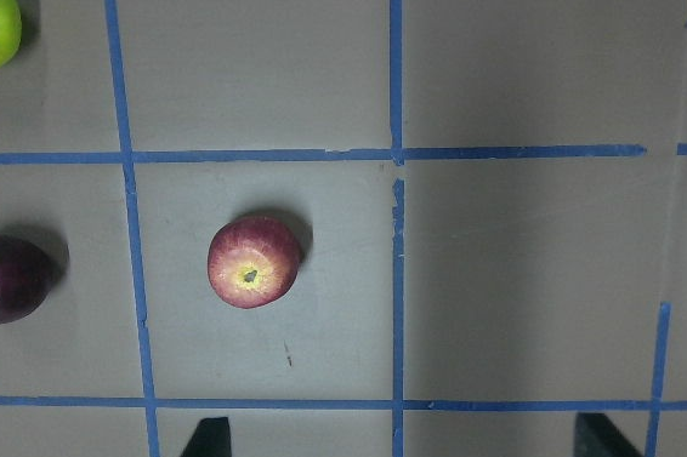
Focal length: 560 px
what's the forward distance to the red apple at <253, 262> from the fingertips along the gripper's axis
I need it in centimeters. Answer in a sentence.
The gripper's remaining advance to be level with the red apple at <253, 262> is 28.5 centimeters.
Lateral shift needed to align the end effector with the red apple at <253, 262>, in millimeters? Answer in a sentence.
Compared with the fingertips, the red apple at <253, 262> sits off to the side by 95 millimeters left.
